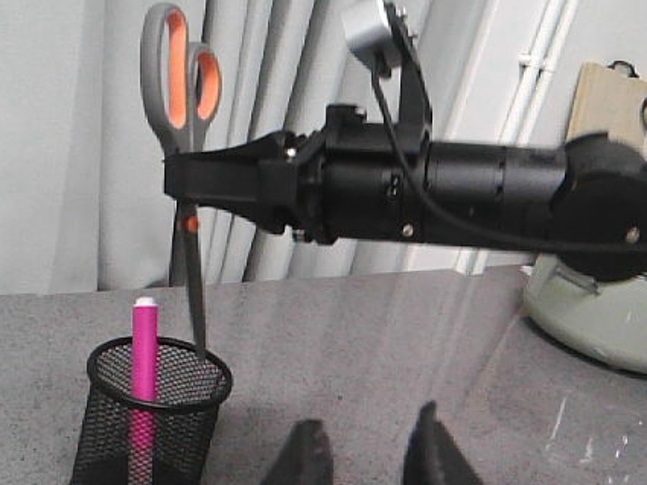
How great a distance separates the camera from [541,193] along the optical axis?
0.347m

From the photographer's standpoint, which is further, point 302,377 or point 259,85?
point 259,85

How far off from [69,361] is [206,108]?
31.3cm

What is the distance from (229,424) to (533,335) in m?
0.527

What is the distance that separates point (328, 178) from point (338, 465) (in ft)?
1.011

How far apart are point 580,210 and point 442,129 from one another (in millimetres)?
722

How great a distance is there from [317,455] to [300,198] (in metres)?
0.271

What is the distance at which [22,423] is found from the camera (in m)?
0.540

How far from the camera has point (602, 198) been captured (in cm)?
33.6

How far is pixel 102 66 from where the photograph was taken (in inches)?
27.08

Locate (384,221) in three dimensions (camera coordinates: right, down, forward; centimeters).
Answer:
(3.0, -1.0, 36.7)

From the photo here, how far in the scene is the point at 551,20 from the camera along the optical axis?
3.559ft

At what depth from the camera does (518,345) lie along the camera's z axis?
0.940 m

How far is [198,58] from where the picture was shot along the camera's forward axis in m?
0.404

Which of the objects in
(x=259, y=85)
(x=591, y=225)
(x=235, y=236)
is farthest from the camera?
(x=235, y=236)

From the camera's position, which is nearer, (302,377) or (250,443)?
(250,443)

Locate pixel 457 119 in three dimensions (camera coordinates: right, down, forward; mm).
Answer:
(189, -174, 1055)

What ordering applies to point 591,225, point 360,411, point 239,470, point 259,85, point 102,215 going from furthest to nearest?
point 259,85
point 102,215
point 360,411
point 239,470
point 591,225

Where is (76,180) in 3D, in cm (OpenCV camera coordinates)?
(-22.4, -5.7, 70.6)

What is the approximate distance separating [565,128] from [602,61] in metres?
0.126

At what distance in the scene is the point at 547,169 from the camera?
350mm

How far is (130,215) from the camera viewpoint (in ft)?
2.651

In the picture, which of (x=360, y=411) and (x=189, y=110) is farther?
(x=360, y=411)
